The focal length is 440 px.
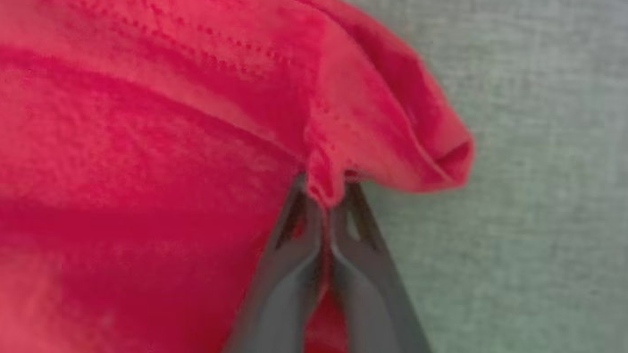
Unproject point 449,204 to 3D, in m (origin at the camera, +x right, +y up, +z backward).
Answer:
(0.030, -0.006, -0.096)

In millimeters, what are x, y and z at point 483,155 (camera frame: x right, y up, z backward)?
(36, 5, -94)

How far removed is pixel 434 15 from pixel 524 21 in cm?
1.9

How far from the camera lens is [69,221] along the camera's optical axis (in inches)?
3.90

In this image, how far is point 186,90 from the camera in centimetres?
9.3

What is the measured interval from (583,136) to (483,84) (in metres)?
0.03

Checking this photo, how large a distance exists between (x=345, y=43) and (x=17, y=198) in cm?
8.1

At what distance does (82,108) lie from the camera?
9.5 centimetres

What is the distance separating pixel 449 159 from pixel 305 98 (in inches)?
1.29

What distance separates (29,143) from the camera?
0.10 m

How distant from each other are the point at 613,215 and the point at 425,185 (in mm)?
44

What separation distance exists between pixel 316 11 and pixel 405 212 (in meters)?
0.05

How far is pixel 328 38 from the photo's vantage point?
0.09 meters

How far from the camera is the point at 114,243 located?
0.10 meters

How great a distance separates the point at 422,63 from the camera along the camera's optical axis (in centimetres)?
8.9

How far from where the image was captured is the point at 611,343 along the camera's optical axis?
104mm

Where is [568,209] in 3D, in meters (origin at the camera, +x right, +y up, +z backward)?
(0.056, -0.007, -0.096)

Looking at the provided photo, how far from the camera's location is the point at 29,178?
9.7 centimetres
